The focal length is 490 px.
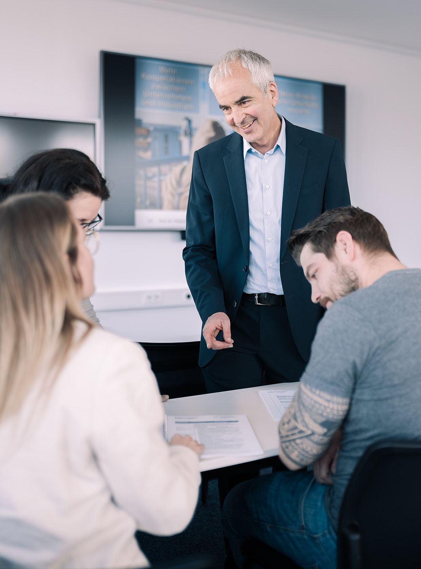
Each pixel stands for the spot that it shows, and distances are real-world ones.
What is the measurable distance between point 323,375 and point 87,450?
1.63ft

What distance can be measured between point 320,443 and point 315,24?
3777mm

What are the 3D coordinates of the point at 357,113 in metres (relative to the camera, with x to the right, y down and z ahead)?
(1.29, -1.50, 4.26)

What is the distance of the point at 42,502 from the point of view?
0.83 meters

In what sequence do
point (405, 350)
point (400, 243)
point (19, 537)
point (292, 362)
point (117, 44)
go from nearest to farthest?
point (19, 537) → point (405, 350) → point (292, 362) → point (117, 44) → point (400, 243)

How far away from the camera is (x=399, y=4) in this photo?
11.8 ft

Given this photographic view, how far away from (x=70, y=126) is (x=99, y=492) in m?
2.86

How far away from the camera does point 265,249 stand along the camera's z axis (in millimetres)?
1957

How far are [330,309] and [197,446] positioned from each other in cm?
46

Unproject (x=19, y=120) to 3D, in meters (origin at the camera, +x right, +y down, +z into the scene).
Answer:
(-1.23, -1.05, 3.13)

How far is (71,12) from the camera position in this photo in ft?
10.6

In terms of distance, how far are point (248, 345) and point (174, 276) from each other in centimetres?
193

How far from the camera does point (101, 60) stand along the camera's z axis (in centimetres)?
324

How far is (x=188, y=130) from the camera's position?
11.8ft

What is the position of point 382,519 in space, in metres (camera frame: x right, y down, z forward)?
(0.34, 0.47, 0.97)

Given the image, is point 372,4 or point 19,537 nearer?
point 19,537

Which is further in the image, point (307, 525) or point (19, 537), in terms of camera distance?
point (307, 525)

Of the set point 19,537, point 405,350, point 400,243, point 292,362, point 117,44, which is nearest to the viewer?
point 19,537

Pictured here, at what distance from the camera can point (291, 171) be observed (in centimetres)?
196

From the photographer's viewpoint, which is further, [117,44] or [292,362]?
[117,44]

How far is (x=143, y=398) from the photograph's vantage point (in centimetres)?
87

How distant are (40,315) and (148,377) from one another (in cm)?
22

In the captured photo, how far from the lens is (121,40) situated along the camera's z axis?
11.1ft
